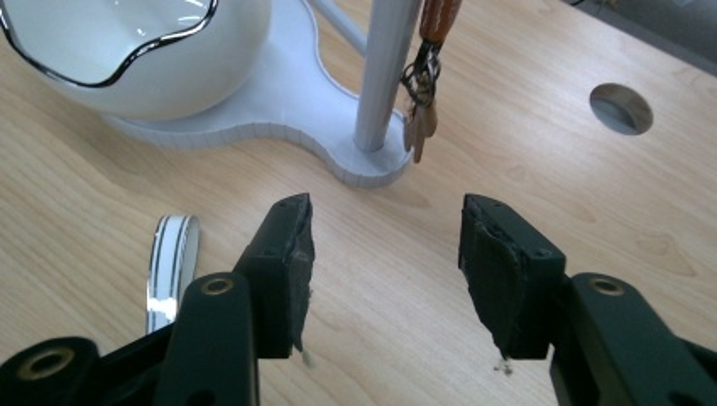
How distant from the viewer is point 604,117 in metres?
0.275

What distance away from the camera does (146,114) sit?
0.611ft

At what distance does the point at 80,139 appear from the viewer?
9.13 inches

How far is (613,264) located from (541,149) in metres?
0.086

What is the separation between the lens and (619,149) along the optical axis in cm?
26.1

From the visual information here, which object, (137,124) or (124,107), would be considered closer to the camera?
(124,107)

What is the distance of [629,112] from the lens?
0.939 feet

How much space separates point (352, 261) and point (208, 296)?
5.83 inches

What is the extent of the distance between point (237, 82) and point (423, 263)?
148 millimetres

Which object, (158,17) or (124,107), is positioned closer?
(124,107)

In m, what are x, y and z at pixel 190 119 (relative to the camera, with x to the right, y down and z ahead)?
(-0.103, -0.052, 0.226)

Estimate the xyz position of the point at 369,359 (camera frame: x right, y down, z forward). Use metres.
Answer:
(0.007, 0.082, 0.193)

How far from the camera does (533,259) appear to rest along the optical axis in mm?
72

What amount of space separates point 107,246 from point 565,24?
37.9cm

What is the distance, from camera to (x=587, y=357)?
0.197ft

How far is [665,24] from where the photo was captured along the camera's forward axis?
4.179ft

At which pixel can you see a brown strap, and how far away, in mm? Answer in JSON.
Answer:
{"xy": [423, 102], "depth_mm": 174}

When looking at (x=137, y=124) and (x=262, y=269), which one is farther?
(x=137, y=124)
